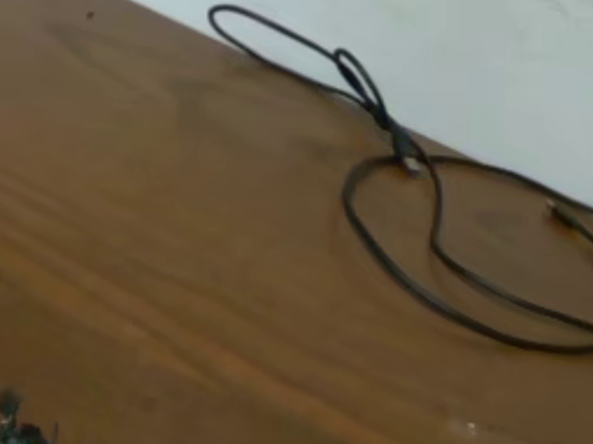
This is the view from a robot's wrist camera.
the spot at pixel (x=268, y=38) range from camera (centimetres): 63.8
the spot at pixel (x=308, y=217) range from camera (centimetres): 47.5
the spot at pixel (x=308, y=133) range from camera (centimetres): 56.8
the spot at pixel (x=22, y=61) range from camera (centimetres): 52.6
